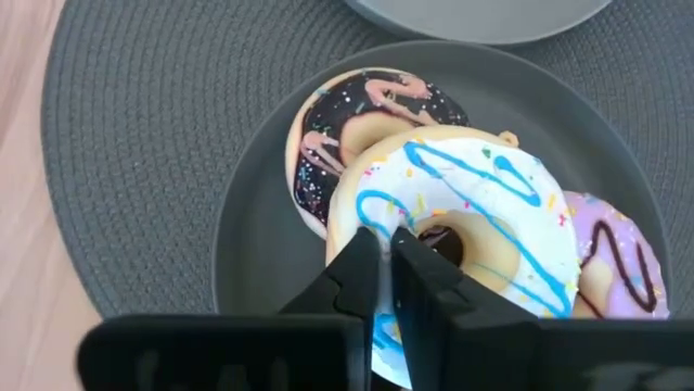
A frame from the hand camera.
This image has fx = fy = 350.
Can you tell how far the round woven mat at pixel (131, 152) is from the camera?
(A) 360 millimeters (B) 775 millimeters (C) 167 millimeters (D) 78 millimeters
(C) 167 millimeters
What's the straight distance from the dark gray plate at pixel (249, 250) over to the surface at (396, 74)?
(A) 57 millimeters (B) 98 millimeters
(B) 98 millimeters
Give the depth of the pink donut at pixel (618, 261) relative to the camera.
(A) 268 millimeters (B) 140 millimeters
(B) 140 millimeters
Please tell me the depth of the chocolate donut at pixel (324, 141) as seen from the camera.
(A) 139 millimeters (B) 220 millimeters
(A) 139 millimeters
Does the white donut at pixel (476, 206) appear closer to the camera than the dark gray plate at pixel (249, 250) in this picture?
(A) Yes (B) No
(A) Yes
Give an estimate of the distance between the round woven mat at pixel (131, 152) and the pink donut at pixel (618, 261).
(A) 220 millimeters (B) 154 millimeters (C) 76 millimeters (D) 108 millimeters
(A) 220 millimeters
